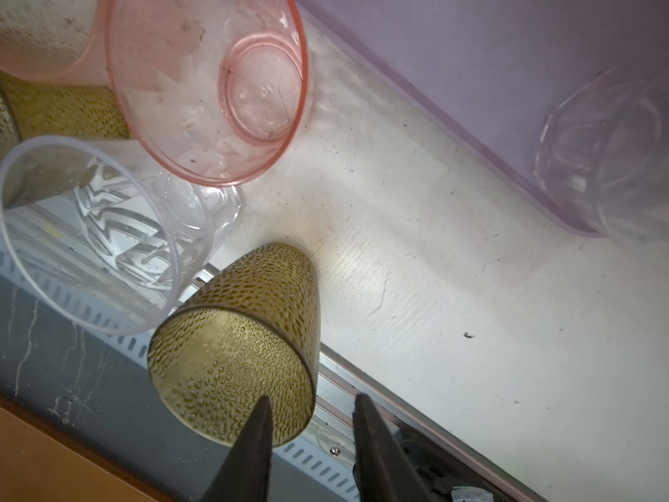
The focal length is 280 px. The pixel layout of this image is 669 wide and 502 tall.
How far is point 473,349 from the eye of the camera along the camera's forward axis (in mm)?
218

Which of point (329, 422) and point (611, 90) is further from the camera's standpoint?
point (329, 422)

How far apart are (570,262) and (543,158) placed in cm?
6.7

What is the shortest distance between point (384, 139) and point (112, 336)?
0.277m

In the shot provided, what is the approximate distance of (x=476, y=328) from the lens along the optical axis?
0.212 metres

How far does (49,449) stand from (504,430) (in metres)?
0.463

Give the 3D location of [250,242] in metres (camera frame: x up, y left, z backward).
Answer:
(0.005, 0.063, -0.200)

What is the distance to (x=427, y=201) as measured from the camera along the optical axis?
18.2 cm

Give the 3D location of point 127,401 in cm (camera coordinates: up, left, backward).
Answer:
(-14.4, 21.1, -26.8)

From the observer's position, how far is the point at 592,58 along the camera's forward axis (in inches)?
5.88

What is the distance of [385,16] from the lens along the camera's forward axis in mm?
146

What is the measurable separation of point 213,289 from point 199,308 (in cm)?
1.4

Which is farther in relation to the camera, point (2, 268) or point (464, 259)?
point (2, 268)

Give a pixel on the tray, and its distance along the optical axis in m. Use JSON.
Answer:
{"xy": [488, 65], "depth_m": 0.152}

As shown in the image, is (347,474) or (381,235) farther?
(347,474)

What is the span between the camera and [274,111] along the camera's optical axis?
0.163 m

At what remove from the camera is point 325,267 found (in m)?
0.203

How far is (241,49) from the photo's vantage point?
15.3 cm

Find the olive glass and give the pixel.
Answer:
(236, 339)
